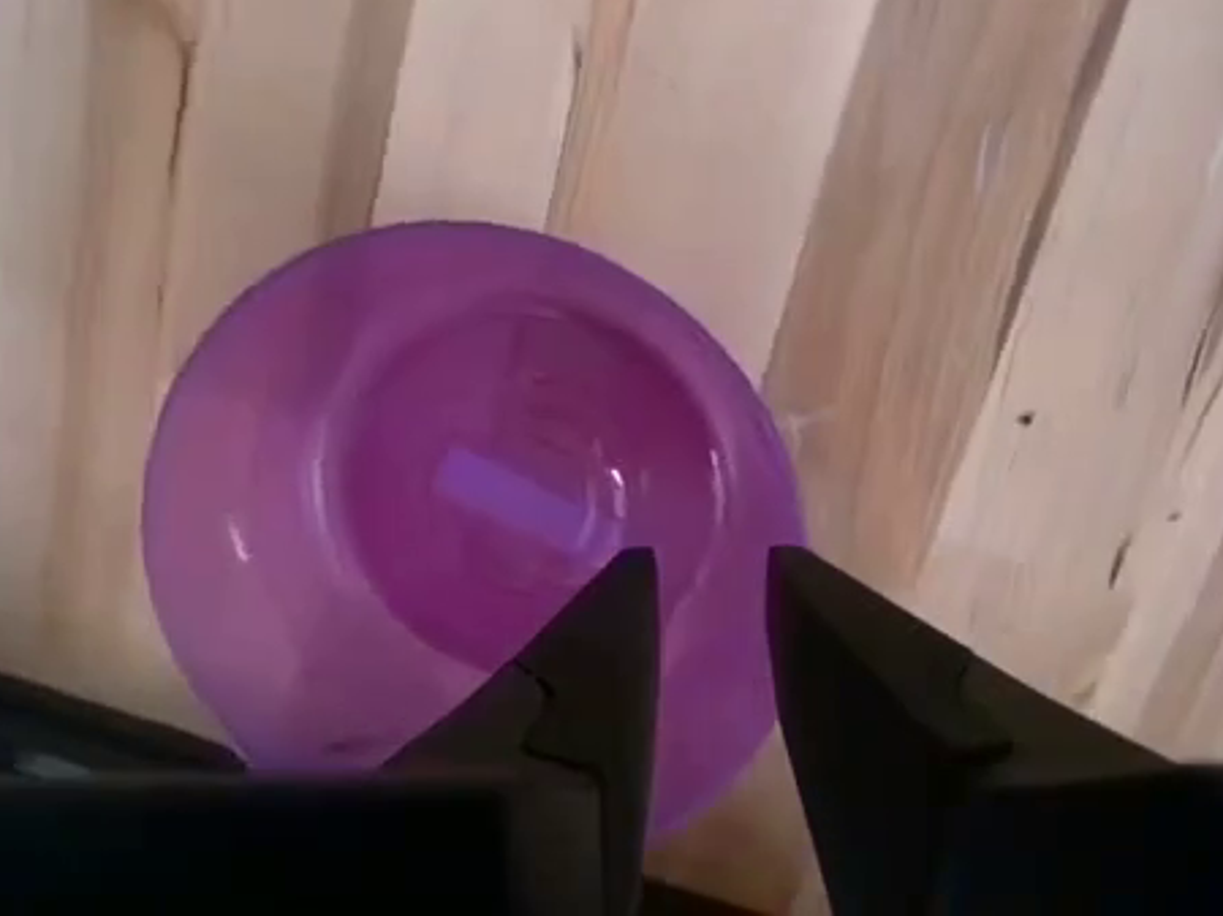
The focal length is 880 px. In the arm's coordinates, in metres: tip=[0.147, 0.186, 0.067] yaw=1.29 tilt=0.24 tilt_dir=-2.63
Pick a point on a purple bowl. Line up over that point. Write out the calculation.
Purple bowl: pixel (463, 417)
Where the gripper would land: (747, 443)
Error right in the picture ≈ -0.063 m
Error up in the picture ≈ 0.005 m
Picture right, in the arm's axes = (cos(yaw), sin(yaw)) = (cos(1.29), sin(1.29)) = (0.277, 0.961)
Picture up, in the arm's axes = (-sin(yaw), cos(yaw)) = (-0.961, 0.277)
Move = error right · picture right + error up · picture up = -0.063 · (0.277, 0.961) + 0.005 · (-0.961, 0.277) = (-0.022, -0.059) m
New position = tip + move = (0.147, 0.186) + (-0.022, -0.059) = (0.125, 0.127) m
Length of the move = √((-0.022)² + (-0.059)²) = 0.063 m
Lined up before the move (within 0.02 m)? 0.063 ≥ 0.02, so no
